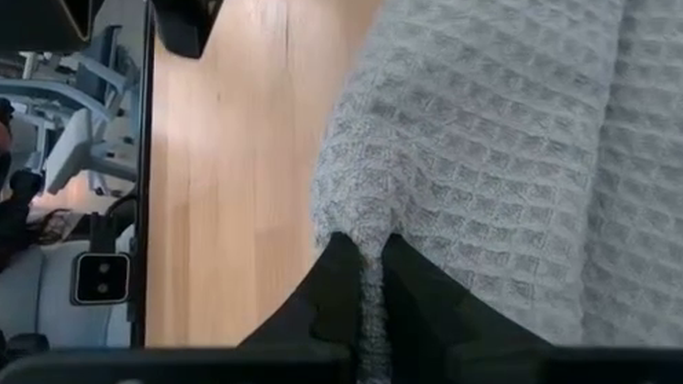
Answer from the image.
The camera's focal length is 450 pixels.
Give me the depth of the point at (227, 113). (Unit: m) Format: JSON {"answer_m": 0.327}
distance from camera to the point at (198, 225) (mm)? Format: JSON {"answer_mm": 343}
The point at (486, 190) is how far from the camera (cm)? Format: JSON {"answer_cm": 11.2}
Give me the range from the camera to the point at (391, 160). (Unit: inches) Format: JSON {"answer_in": 4.2}
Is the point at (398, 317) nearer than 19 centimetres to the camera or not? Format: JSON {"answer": true}
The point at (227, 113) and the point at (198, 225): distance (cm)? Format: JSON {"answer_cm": 8.9}
